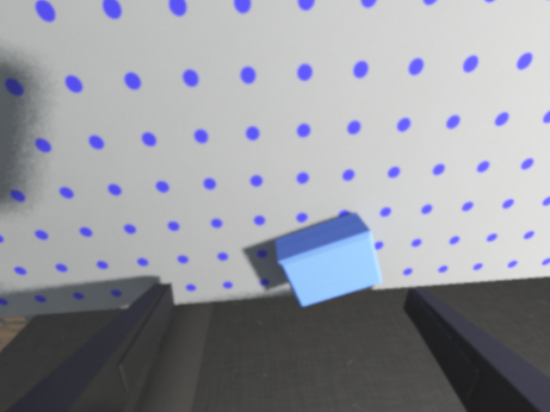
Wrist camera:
Question: Please report the distance between the lens and the block located at (328, 260). In centimetres, please. Just the number.
Answer: 8.9

Question: Please report the distance between the lens and the spot at pixel (212, 261). In centimetres, please. Just the number.
Answer: 10.6

Question: Please report the distance between the lens and the spot at pixel (548, 372). In centimetres, please. Just the number.
Answer: 30.5

Question: Please report the distance between the lens and the spot at pixel (517, 317). In centimetres, please. Just the number.
Answer: 37.1

Question: Please report the distance between the lens and the spot at pixel (202, 280). In centimetres, please. Just the number.
Answer: 11.1

Question: Please report the distance between the lens and the spot at pixel (411, 187). In centimetres, please. Just the number.
Answer: 9.6

Question: what is distance of the spot at pixel (338, 206) to the camera
In centimetres, please. Just the number.
Answer: 9.7

